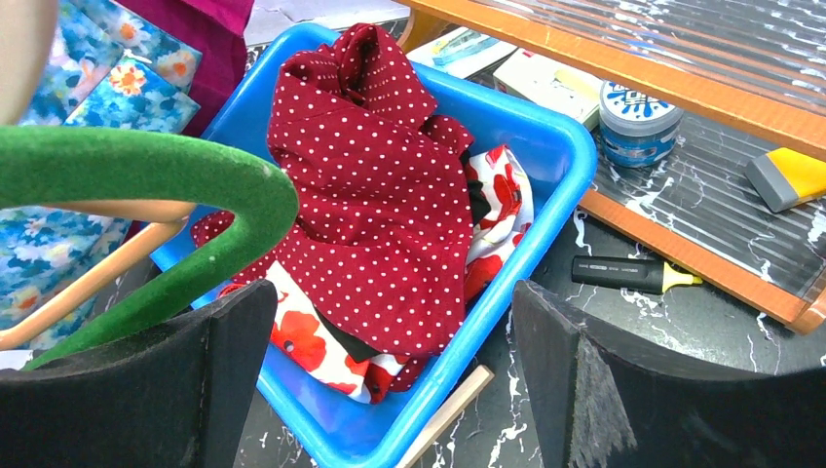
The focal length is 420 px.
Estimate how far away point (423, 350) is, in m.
0.322
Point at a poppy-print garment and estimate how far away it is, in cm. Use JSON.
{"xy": [497, 190], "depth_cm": 39.0}
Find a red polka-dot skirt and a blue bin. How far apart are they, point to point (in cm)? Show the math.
Red polka-dot skirt: pixel (370, 195), depth ≈ 35.5 cm
Blue bin: pixel (531, 132), depth ≈ 33.5 cm
Difference across the image ≈ 13.8 cm
Depth difference = 35.5 - 33.5 = 2.0 cm
Total distance = √(difference across the image² + depth difference²) = √(13.8² + 2.0²) = 13.9 cm
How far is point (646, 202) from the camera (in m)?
0.388
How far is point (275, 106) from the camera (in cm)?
33.0
